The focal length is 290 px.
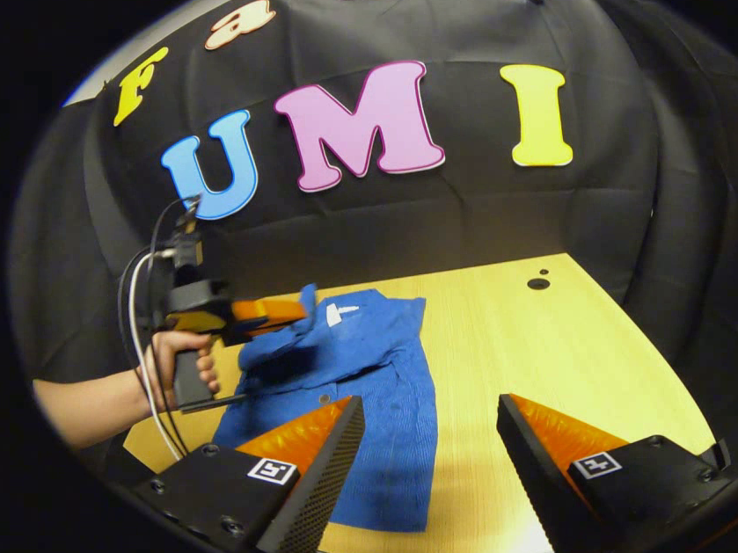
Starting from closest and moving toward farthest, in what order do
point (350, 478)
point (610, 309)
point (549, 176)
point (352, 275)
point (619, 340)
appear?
point (350, 478) → point (619, 340) → point (610, 309) → point (549, 176) → point (352, 275)

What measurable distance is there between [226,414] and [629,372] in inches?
28.92

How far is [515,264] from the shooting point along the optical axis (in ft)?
2.284

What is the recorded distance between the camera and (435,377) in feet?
1.397

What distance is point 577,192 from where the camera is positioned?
0.541 meters

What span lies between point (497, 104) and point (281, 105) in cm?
49.6

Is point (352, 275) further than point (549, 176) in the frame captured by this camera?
Yes

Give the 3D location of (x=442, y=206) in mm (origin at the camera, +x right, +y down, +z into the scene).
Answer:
(173, -194, 639)

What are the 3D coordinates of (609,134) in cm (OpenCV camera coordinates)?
(57.7, -42.8, 41.9)

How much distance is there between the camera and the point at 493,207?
619mm

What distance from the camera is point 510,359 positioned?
1.341ft

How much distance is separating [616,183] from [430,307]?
2.101ft

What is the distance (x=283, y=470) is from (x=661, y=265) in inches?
37.52

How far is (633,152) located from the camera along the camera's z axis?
0.417 metres

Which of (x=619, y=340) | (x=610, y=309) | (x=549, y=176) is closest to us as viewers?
(x=619, y=340)

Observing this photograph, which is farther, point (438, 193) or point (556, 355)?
point (438, 193)

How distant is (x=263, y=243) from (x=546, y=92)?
0.866 meters

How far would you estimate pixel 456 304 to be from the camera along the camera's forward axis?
60.6cm

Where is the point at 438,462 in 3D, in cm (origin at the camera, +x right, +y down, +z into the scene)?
(7.6, 27.2, 27.9)

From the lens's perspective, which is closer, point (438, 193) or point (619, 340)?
point (619, 340)

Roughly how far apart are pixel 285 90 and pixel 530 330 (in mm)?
806

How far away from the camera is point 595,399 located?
0.867 ft

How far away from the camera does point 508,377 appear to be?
0.373 metres
